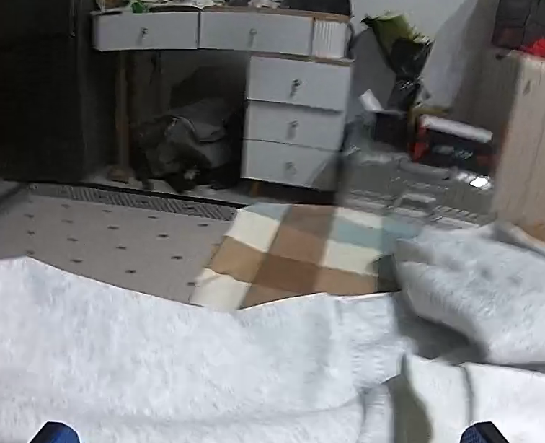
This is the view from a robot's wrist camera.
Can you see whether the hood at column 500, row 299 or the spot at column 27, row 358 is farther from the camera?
The farther one is the hood at column 500, row 299.
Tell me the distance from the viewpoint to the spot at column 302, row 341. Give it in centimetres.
I'd estimate 29.9 cm.
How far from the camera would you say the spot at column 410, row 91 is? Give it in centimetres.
Looks like 169.1 cm.
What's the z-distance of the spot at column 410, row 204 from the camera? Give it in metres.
The camera is 1.337 m from the spot at column 410, row 204.
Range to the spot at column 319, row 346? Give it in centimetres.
It's about 29.5 cm away.
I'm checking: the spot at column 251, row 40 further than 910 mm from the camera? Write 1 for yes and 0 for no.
1
